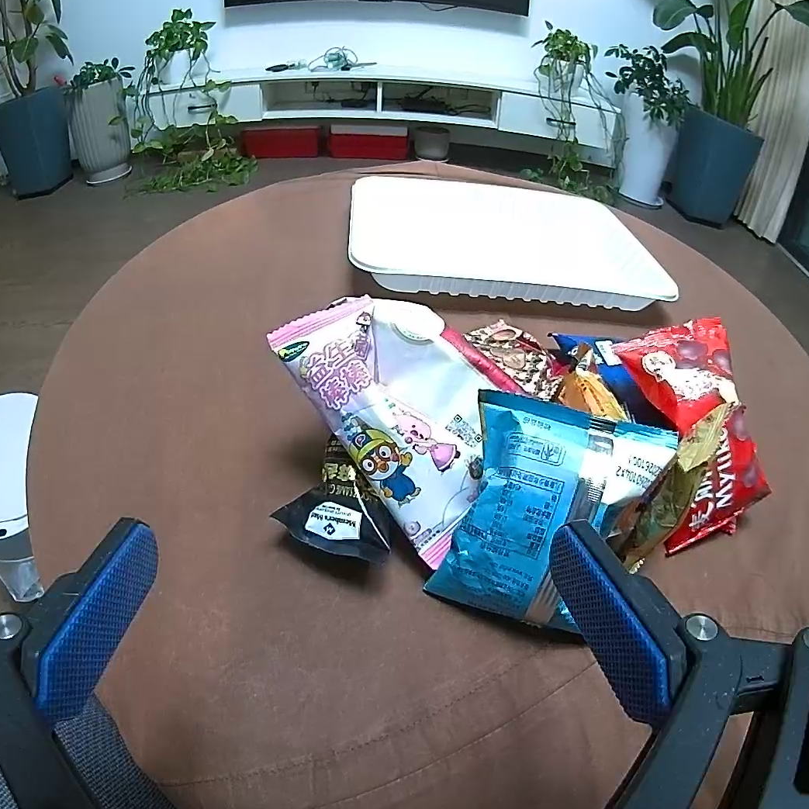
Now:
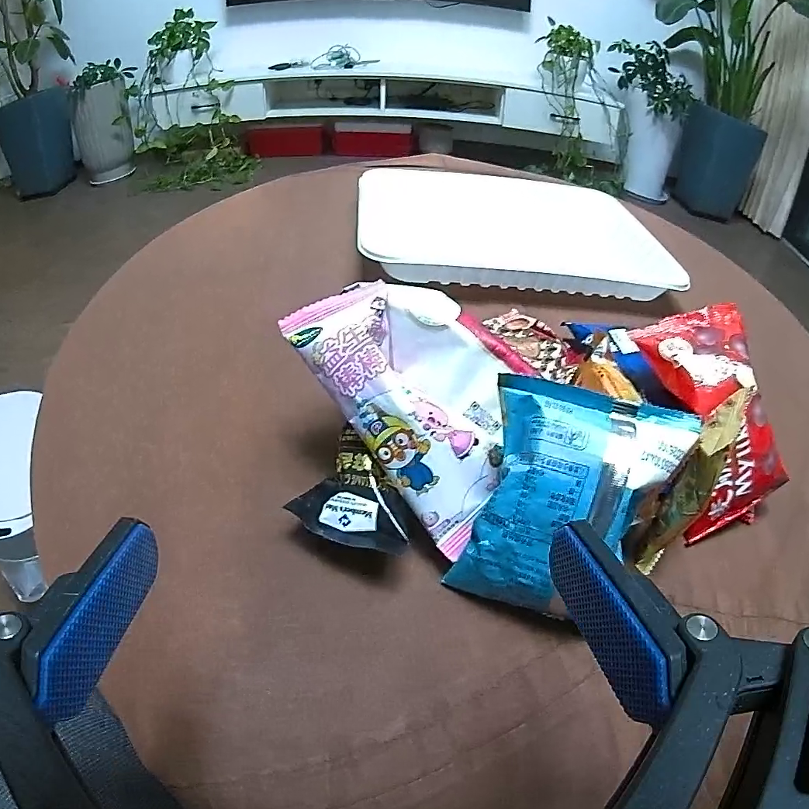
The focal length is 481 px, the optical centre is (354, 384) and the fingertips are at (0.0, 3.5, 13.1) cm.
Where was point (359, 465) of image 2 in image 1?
[344, 476]
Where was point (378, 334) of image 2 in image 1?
[363, 349]
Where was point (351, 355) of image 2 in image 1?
[337, 370]
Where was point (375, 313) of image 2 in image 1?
[361, 329]
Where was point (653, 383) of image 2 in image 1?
[636, 396]
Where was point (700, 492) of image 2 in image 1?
[677, 506]
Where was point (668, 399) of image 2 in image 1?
[650, 413]
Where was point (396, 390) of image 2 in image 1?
[380, 404]
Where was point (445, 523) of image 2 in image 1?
[426, 532]
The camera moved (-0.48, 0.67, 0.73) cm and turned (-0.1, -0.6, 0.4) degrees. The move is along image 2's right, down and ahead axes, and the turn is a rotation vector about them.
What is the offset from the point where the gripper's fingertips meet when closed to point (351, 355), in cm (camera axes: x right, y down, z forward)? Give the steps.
Match in image 1: (337, 370)
Lens distortion: small
With the camera's turn undone = (337, 370) rotated by (0.1, 0.6, -0.4) degrees = (342, 369)
Shift in y = 369 − 355 = 14 px
Pixels from centre = 369 − 384 = -15 px
Depth = (focal length × move down − pixels from centre × move ahead) ÷ shift = (481 × 0.67 − (-15) × 0.73) ÷ 14 = (322.27 − (-10.95)) ÷ 14 = 333.22 ÷ 14 = 23.8 cm
Right of the camera = (x − centre x) × depth ÷ focal length = (351 − 354) × 23.8 ÷ 481 = -0.1 cm
Down from the camera = (y − centre y) × depth ÷ focal length = (355 − 384) × 23.8 ÷ 481 = -1.4 cm
From the fingertips = (right, down, depth) − fingertips = (-0.1, -1.4, 23.8) − (0.0, 3.5, 13.1) = (-0.1, -4.9, 10.7) cm
If I closed now, would that point be between the fingertips? no
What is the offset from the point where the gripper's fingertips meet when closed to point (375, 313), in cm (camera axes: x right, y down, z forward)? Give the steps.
Match in image 1: (361, 329)
Lens distortion: small
With the camera's turn undone = (361, 329) rotated by (0.1, 0.6, -0.4) degrees = (366, 328)
Shift in y = 328 − 313 = 15 px
Pixels from centre = 328 − 384 = -56 px
Depth = (focal length × move down − pixels from centre × move ahead) ÷ shift = (481 × 0.67 − (-56) × 0.73) ÷ 15 = (322.27 − (-40.88)) ÷ 15 = 363.15 ÷ 15 = 24.2 cm
Right of the camera = (x − centre x) × depth ÷ focal length = (375 − 354) × 24.2 ÷ 481 = 1.1 cm
Down from the camera = (y − centre y) × depth ÷ focal length = (313 − 384) × 24.2 ÷ 481 = -3.6 cm
From the fingertips = (right, down, depth) − fingertips = (1.1, -3.6, 24.2) − (0.0, 3.5, 13.1) = (1.1, -7.1, 11.1) cm
If I closed now, would that point be between the fingertips? no
